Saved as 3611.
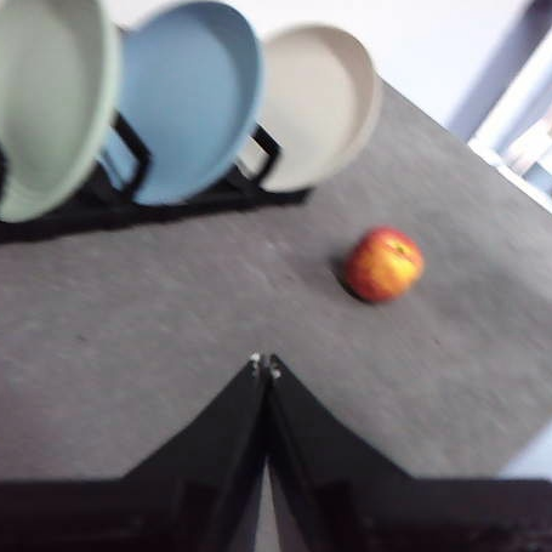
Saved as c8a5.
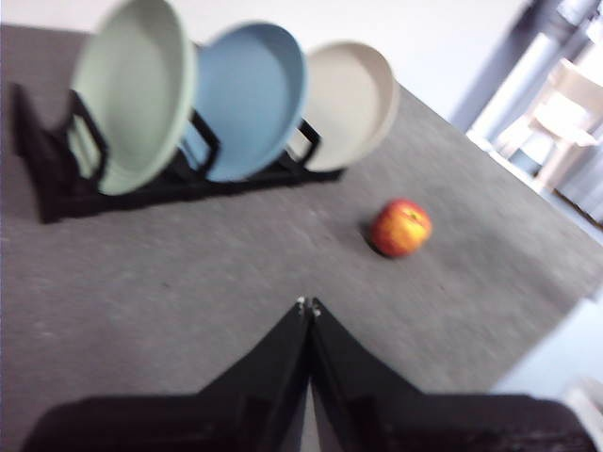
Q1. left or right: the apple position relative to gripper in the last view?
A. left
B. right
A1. B

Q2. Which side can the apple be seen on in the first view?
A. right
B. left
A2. A

